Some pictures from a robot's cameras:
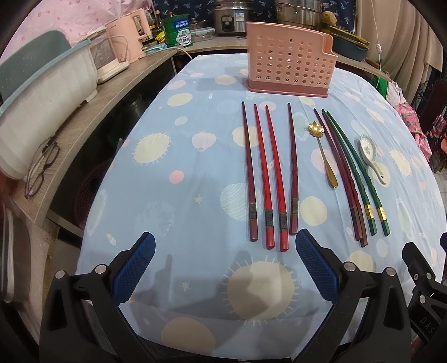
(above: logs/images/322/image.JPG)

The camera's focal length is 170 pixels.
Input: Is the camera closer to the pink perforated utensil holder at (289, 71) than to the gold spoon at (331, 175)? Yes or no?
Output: No.
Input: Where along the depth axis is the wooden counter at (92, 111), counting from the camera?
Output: 28.0 cm.
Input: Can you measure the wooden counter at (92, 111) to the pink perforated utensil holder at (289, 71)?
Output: 42.4 cm.
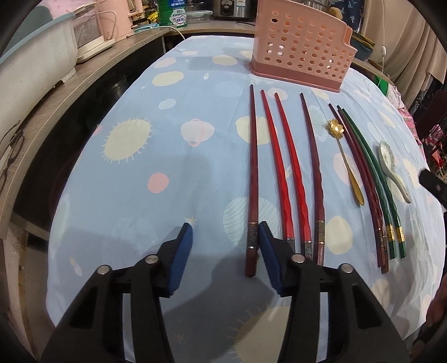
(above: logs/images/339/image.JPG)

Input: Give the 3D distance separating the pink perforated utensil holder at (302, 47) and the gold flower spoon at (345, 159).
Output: 18.4 cm.
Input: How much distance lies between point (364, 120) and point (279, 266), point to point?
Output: 29.5 cm.
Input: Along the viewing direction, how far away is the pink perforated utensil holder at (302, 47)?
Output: 18.6 cm.
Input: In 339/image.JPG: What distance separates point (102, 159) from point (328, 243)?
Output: 23.8 cm.
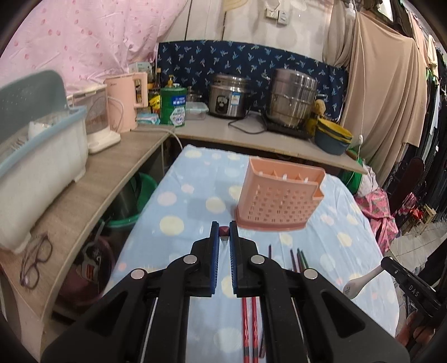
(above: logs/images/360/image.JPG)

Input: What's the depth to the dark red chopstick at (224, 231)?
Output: 12.2 cm.
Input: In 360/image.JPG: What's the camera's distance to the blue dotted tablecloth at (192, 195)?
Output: 43.0 cm.
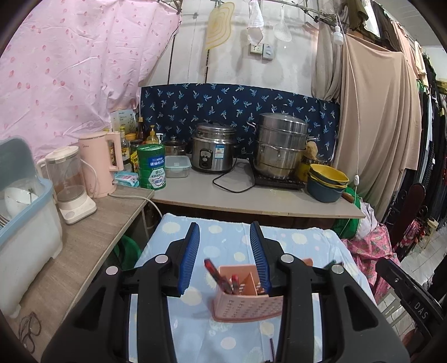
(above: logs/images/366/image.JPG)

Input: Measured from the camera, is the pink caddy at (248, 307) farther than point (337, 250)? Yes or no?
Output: No.
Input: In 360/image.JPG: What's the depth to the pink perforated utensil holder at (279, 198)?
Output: 31.7 cm.
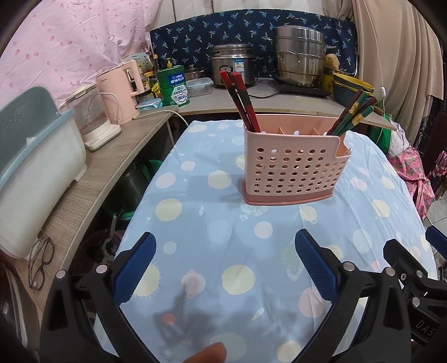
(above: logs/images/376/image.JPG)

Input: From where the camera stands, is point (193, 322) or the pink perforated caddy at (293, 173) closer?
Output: Point (193, 322).
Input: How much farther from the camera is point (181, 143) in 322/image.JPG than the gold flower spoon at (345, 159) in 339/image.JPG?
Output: 7.8 cm.
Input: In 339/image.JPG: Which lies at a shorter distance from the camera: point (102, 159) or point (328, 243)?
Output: Point (328, 243).
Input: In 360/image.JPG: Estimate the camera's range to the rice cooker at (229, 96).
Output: 87.4 cm.
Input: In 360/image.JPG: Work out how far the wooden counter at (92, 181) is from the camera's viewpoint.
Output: 35.0 cm.
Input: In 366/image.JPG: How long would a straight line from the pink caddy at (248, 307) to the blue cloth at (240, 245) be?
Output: 26.2 cm.
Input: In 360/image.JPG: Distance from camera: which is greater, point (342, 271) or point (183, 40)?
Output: Point (183, 40).
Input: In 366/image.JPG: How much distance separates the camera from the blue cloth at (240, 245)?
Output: 50.0 cm.
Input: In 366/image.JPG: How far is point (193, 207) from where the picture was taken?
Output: 67.1 cm.
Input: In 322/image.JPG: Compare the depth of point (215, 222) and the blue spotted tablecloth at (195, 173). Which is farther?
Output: The blue spotted tablecloth at (195, 173).
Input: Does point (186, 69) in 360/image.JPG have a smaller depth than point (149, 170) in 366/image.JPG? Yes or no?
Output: No.
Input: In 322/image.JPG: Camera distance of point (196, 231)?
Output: 16.9 cm.
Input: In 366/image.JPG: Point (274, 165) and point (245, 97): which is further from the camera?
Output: Point (245, 97).
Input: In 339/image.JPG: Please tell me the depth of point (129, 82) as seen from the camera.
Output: 47.5 cm.
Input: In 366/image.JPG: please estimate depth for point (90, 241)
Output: 35.4 cm.
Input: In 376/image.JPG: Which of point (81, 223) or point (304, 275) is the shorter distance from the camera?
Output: Point (304, 275).
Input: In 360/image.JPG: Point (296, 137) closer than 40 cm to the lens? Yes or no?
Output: No.
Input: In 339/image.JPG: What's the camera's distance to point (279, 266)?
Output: 7.2 cm.
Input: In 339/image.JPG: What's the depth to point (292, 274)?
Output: 6.8 cm.
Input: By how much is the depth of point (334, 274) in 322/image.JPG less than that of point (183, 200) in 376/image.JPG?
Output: 26.5 cm.
